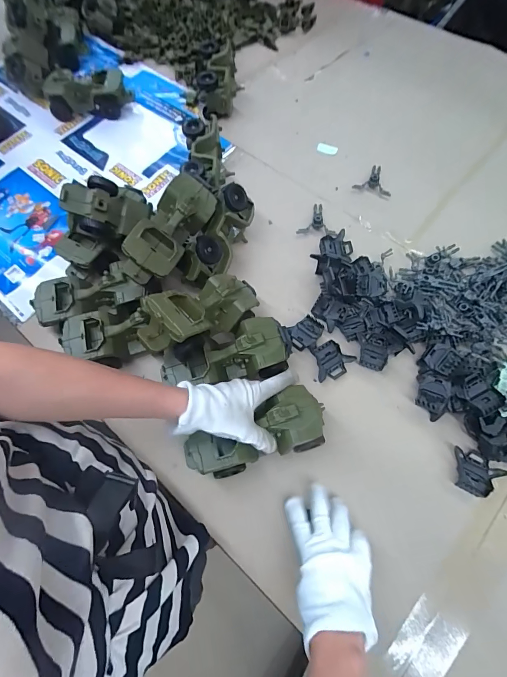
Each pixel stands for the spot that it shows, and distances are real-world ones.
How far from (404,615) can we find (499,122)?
100.2 centimetres

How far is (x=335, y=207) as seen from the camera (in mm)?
675

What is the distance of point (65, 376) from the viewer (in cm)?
33.5

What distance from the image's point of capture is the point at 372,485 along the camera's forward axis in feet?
1.63

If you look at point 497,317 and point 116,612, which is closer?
point 116,612

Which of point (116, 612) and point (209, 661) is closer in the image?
point (116, 612)

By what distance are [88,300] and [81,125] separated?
501 mm

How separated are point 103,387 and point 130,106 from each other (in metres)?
0.75

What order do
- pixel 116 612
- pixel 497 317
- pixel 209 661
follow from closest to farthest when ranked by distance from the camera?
pixel 116 612, pixel 497 317, pixel 209 661

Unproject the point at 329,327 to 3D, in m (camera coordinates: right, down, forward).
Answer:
(0.125, -0.017, 0.569)

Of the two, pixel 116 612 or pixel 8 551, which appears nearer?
pixel 8 551

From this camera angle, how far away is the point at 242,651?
1.03 m

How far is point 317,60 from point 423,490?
0.96 m

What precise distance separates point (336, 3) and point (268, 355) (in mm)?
1040

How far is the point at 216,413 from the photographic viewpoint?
0.41 metres

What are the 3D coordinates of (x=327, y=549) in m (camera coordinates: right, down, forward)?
(0.083, 0.237, 0.390)

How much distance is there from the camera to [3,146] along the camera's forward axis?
30.50 inches

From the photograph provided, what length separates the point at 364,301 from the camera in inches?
22.62

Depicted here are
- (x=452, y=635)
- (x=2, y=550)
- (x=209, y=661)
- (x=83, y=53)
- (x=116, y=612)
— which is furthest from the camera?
(x=209, y=661)

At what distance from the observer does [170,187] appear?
0.53 meters

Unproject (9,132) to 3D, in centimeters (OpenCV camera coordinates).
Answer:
(-55.1, -46.5, 78.2)

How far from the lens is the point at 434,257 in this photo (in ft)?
1.97

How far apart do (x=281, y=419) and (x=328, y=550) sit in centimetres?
15.2
